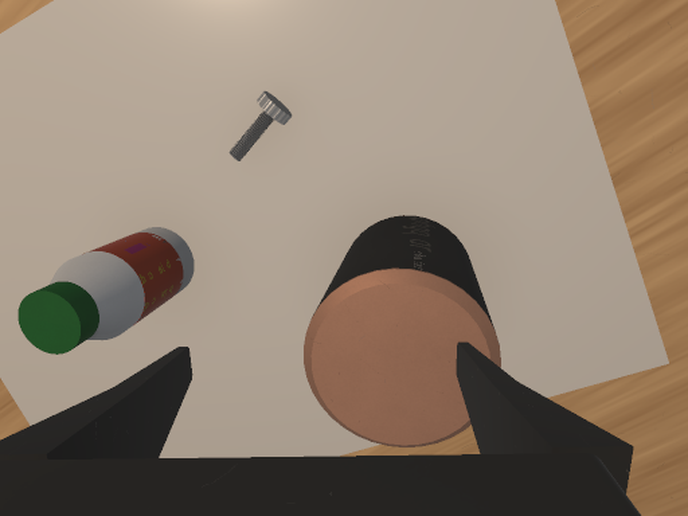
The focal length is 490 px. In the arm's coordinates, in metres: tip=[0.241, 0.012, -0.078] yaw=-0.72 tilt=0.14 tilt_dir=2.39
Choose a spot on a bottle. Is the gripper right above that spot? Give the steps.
Bottle: at (106, 290)
Where the gripper would land: (334, 332)
Gap right in the image ≈ -0.113 m
Gap up in the image ≈ 0.002 m
Image right, in the arm's axes = (cos(yaw), sin(yaw)) = (cos(-0.72), sin(-0.72)) = (0.752, -0.659)
Image up, in the arm's axes = (-sin(yaw), cos(yaw)) = (0.659, 0.752)
Move = gap right · image right + gap up · image up = -0.113 · (0.752, -0.659) + 0.002 · (0.659, 0.752) = (-0.084, 0.076) m
New position = tip + move = (0.241, 0.012) + (-0.084, 0.076) = (0.157, 0.088) m
Length of the move = √((-0.084)² + 0.076²) = 0.113 m
Lined up (within 0.02 m)? 0.113 ≥ 0.02, so no
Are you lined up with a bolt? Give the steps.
Bolt: at (262, 124)
Where the gripper would land: (334, 332)
Gap right in the image ≈ -0.052 m
Gap up in the image ≈ 0.075 m
Image right, in the arm's axes = (cos(yaw), sin(yaw)) = (cos(-0.72), sin(-0.72)) = (0.752, -0.659)
Image up, in the arm's axes = (-sin(yaw), cos(yaw)) = (0.659, 0.752)
Move = gap right · image right + gap up · image up = -0.052 · (0.752, -0.659) + 0.075 · (0.659, 0.752) = (0.010, 0.091) m
New position = tip + move = (0.241, 0.012) + (0.010, 0.091) = (0.251, 0.103) m
Length of the move = √(0.010² + 0.091²) = 0.092 m
Lined up (within 0.02 m)? 0.092 ≥ 0.02, so no
